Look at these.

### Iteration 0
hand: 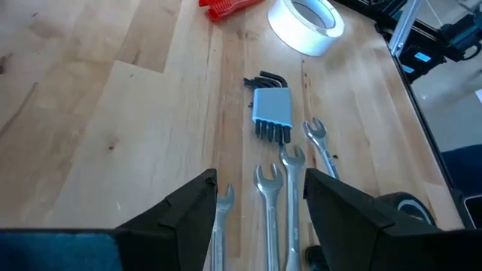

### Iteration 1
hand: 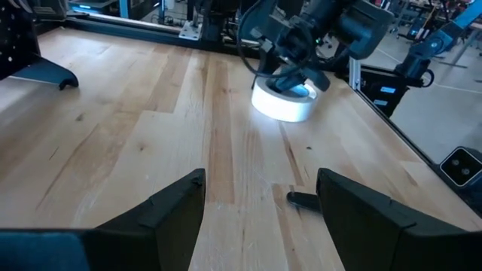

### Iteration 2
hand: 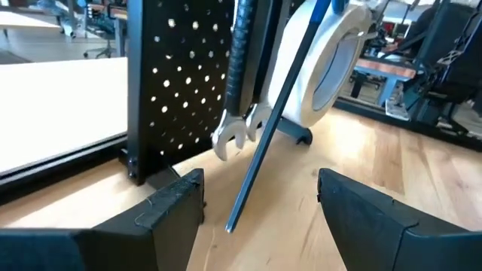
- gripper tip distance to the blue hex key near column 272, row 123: 3.5 cm
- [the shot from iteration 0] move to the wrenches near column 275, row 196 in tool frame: Right 1.9 cm, down 7.1 cm, forward 9.5 cm
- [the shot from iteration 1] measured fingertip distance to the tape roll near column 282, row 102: 30.6 cm
